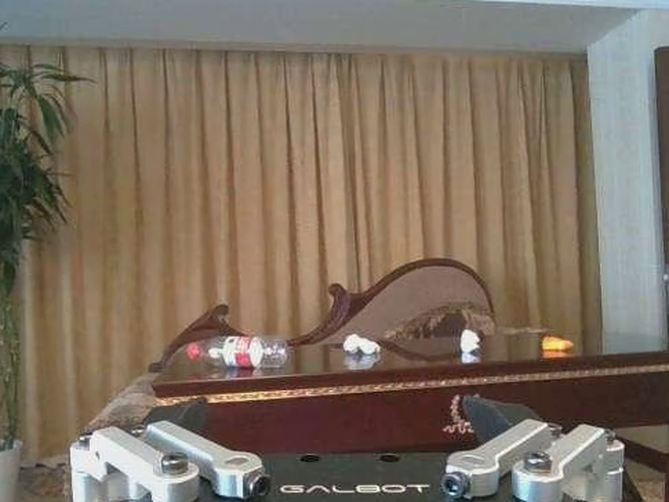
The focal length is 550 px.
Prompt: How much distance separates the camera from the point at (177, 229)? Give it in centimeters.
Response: It's 305.1 cm away.

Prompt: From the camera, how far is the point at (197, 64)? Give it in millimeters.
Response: Its depth is about 3145 mm.

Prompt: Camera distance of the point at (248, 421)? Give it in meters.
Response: 0.978 m from the camera.

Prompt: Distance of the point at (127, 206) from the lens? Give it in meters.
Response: Somewhere near 3.006 m.

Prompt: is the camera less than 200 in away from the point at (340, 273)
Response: Yes

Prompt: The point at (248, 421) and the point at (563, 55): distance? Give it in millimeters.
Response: My estimate is 3468 mm.

